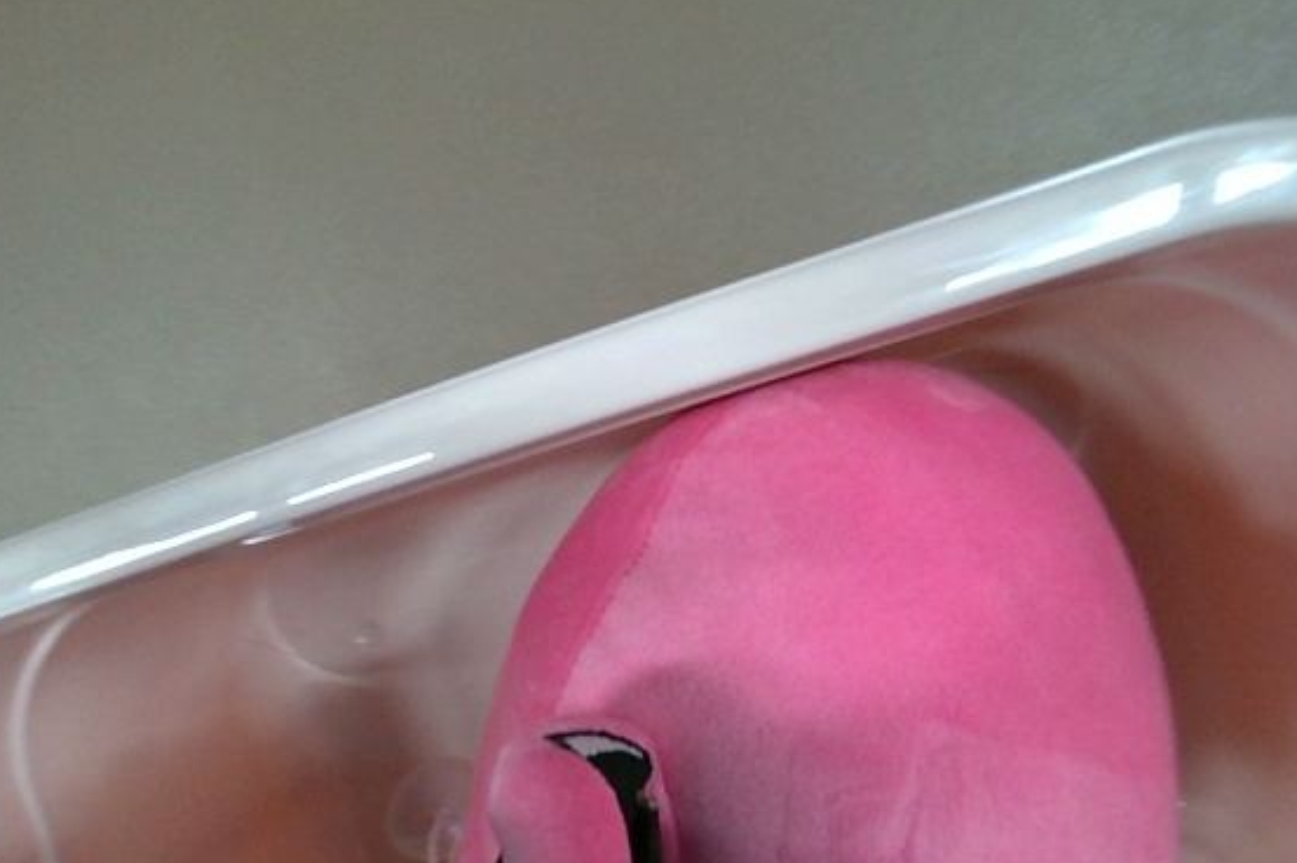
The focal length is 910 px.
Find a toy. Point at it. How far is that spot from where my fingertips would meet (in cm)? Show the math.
Where the fingertips would meet: at (588, 845), depth ≈ 16.4 cm
Toy: at (901, 655), depth ≈ 15.8 cm
Forward = object depth - fingertip depth = 15.8 - 16.4 = -0.6 cm
Right of the fingertips ≈ 5.5 cm
Down from the fingertips ≈ -3.5 cm
Distance = sqrt(forward^2 + right^2 + down^2) = sqrt((-0.6)^2 + 5.5^2 + (-3.5)^2) = 6.5 cm
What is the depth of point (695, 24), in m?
0.250
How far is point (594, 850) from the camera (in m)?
0.119
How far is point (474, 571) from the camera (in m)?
0.285
